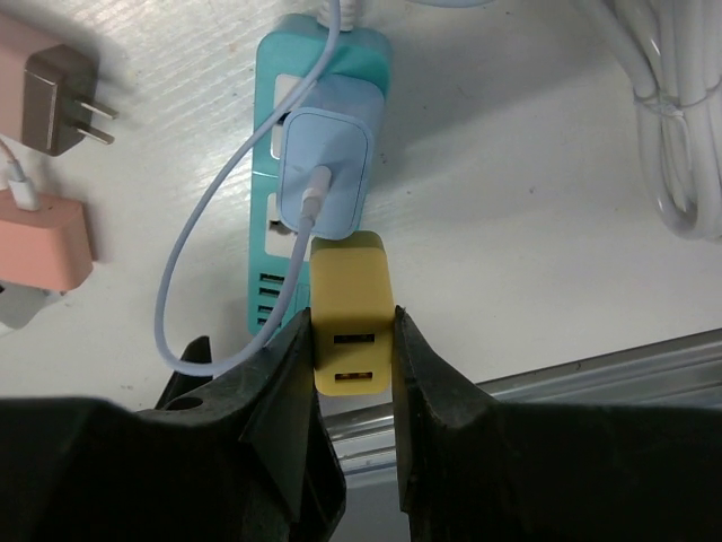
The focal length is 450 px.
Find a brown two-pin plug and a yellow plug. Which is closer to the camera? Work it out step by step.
Brown two-pin plug: pixel (49, 81), depth ≈ 16.7 cm
Yellow plug: pixel (352, 298), depth ≈ 13.7 cm
Compare the depths: 13.7 < 16.7
Closer: yellow plug
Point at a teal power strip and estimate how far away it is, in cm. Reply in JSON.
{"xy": [289, 51], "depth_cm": 15.3}
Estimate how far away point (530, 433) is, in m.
0.032
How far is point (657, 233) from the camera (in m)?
0.229
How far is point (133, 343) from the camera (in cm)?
29.7
